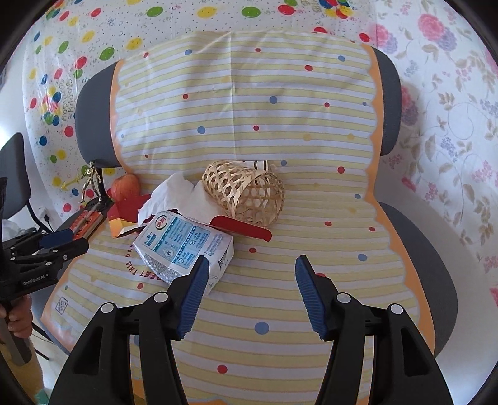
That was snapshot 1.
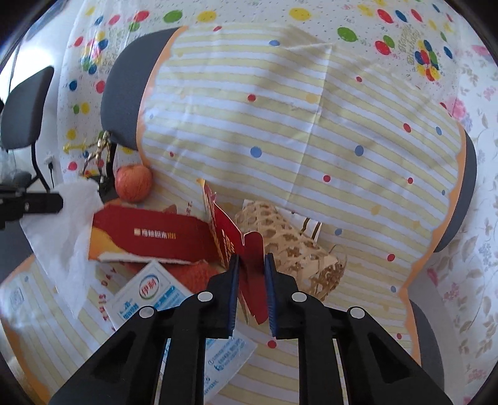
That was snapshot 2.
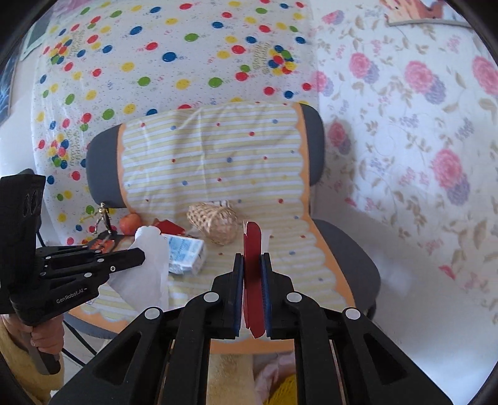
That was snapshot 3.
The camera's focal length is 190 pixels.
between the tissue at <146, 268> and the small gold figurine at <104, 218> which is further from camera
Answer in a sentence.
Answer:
Of the tissue at <146, 268> and the small gold figurine at <104, 218>, the camera is farther from the small gold figurine.
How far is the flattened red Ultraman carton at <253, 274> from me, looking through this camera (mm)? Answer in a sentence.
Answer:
The camera sees the flattened red Ultraman carton at <253, 274> at a depth of 107 millimetres.
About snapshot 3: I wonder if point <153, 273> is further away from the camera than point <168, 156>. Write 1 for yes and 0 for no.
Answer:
0
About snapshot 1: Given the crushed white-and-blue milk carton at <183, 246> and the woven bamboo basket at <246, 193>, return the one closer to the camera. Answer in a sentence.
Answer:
Looking at the crushed white-and-blue milk carton at <183, 246> and the woven bamboo basket at <246, 193>, the camera sits closer to the crushed white-and-blue milk carton.
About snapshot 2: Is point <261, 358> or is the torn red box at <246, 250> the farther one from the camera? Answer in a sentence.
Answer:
Between point <261, 358> and the torn red box at <246, 250>, the more distant from the lens is point <261, 358>.
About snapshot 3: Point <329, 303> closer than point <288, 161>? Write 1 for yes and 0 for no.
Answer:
1
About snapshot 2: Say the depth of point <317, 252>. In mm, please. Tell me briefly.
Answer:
The depth of point <317, 252> is 162 millimetres.
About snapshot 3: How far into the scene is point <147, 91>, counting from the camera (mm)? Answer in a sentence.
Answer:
From where the picture was taken, point <147, 91> is about 522 millimetres away.
